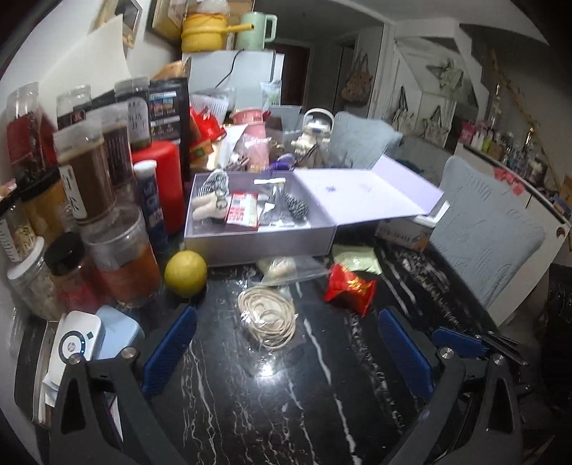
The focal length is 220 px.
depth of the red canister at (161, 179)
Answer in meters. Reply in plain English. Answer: The red canister at (161, 179) has a depth from the camera of 0.283 meters.
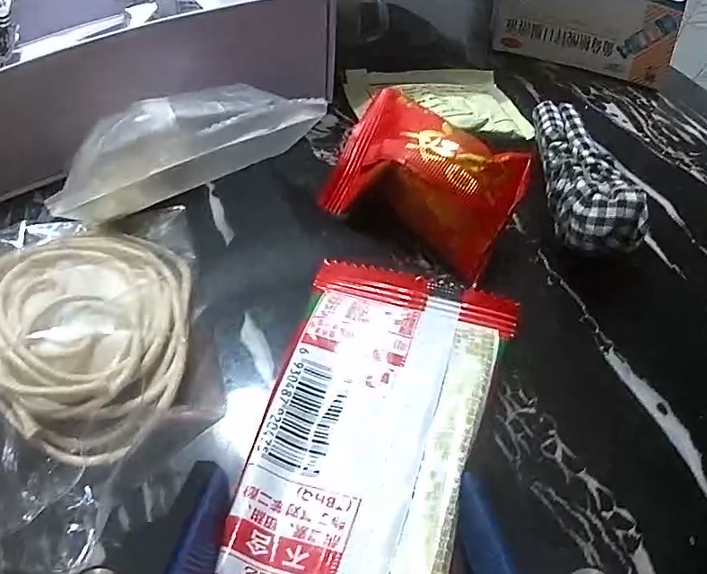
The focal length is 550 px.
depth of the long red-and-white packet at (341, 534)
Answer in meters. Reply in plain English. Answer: The long red-and-white packet at (341, 534) has a depth from the camera of 0.109 meters.
